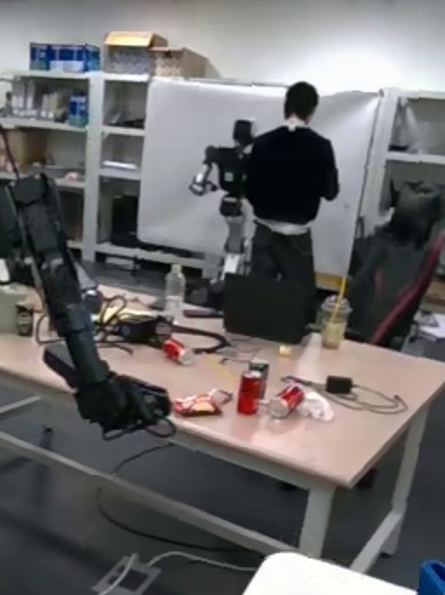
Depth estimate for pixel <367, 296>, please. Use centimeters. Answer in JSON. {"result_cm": 311.4}
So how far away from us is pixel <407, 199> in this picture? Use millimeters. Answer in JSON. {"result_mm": 2975}
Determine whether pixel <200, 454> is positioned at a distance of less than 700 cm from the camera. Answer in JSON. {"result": true}
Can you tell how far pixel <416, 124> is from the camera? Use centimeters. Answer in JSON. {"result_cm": 647.6}
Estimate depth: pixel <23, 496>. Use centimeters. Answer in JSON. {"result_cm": 254.4}
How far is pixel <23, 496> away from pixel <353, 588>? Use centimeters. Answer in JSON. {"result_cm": 198.9}
